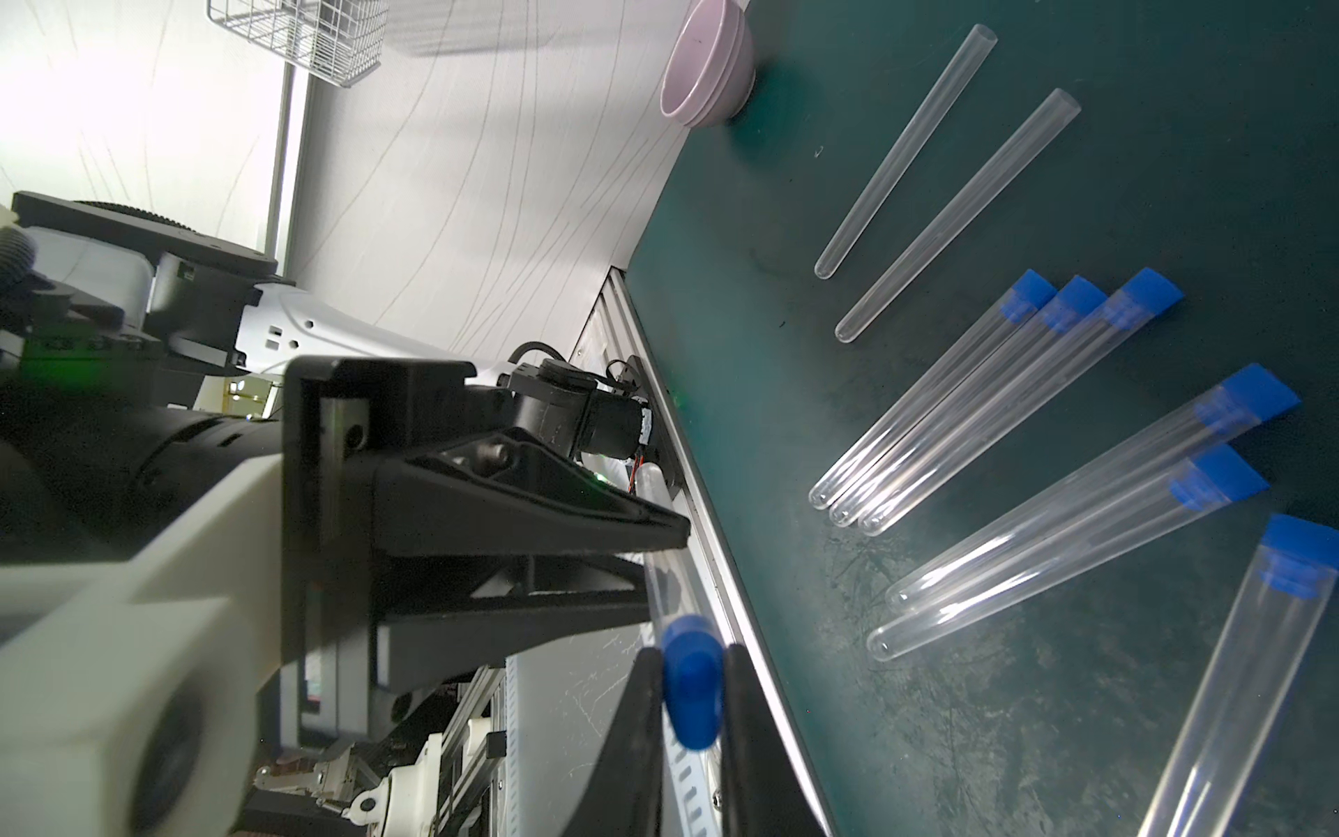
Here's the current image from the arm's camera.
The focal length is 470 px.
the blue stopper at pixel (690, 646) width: 0.010 m.
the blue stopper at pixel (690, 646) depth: 0.086 m.
